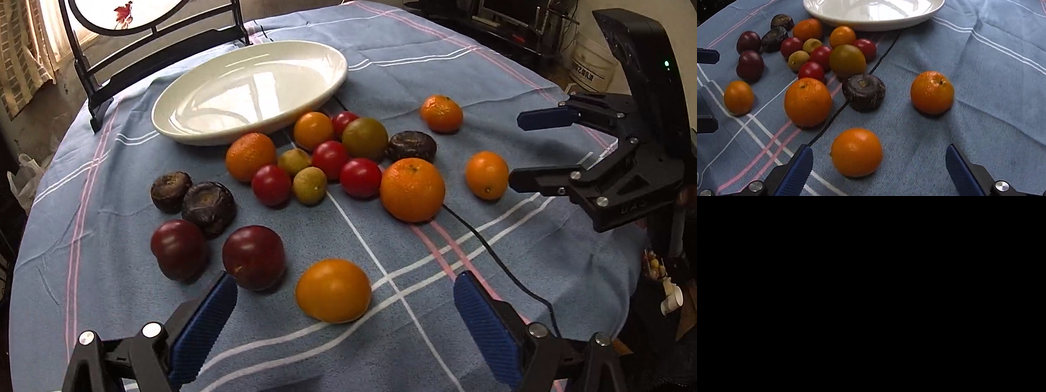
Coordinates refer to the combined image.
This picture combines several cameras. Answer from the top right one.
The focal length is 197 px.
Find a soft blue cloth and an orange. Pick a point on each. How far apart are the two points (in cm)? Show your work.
Soft blue cloth: at (991, 67), depth: about 23.7 cm
Orange: at (856, 152), depth: about 13.2 cm
Difference in the image plane: about 18.4 cm
Depth difference = 23.7 - 13.2 = 10.5 cm
Distance = sqrt(difference in the image plane^2 + depth difference^2) = sqrt(18.4^2 + 10.5^2) = 21.2 cm
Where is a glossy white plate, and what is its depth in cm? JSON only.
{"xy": [821, 2], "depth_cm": 34.2}
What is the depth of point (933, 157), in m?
0.160
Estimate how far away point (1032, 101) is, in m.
0.197
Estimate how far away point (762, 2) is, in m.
0.392
